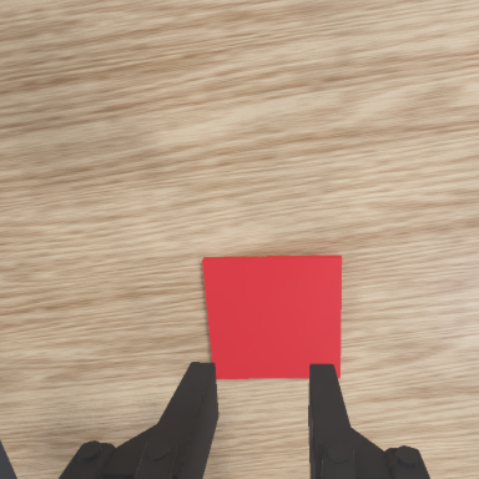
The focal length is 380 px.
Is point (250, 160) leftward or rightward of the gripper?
left
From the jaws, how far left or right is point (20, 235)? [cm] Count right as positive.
-14.5
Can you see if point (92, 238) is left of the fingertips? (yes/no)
yes
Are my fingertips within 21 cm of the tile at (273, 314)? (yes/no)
yes
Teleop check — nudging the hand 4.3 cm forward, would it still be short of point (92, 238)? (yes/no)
yes
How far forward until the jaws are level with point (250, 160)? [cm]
10.3
